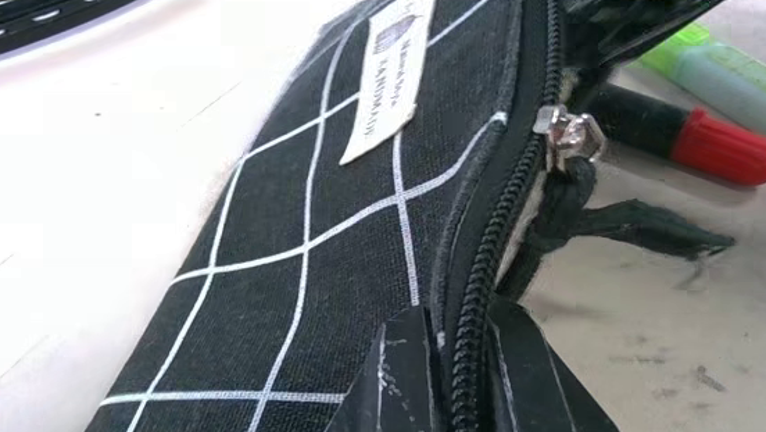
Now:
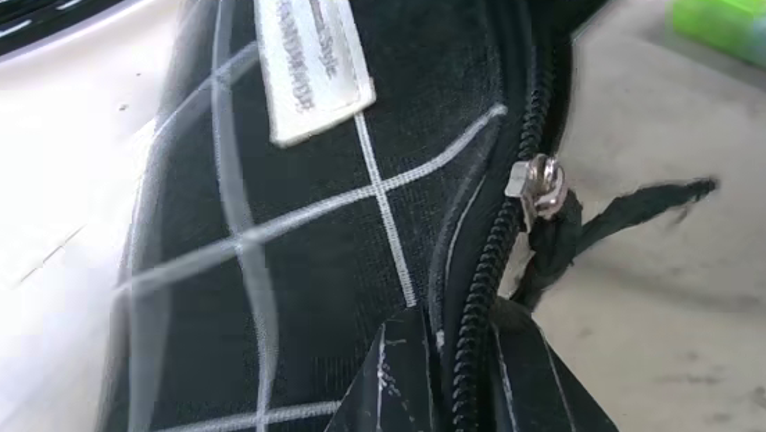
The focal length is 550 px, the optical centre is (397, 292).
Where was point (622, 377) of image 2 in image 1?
[578, 357]
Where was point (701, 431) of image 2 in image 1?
[650, 405]
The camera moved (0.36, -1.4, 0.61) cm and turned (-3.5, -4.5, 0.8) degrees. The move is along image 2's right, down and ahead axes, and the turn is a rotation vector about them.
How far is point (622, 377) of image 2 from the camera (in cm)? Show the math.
Same point in image 1: (578, 357)
Lens distortion: small
Without the rotation = (578, 357) rotated by (3.5, 4.5, -0.8) degrees = (627, 322)
Disparity in y = 322 - 377 = -55 px
Pixels from centre = 322 - 292 = 30 px
Depth = (focal length * move down - pixels from centre * move ahead) / disparity = (550 * (-1.4) - 30 * 0.61) / (-55) = (-770 - 18.3) / (-55) = -788.3 / (-55) = 14.3 cm
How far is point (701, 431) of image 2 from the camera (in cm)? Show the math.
Same point in image 1: (650, 405)
Lens distortion: small
Without the rotation = (650, 405) rotated by (3.5, 4.5, -0.8) degrees = (703, 370)
Disparity in y = 370 - 431 = -61 px
Pixels from centre = 370 - 292 = 78 px
Depth = (focal length * move down - pixels from centre * move ahead) / disparity = (550 * (-1.4) - 78 * 0.61) / (-61) = (-770 - 47.58) / (-61) = -817.58 / (-61) = 13.4 cm
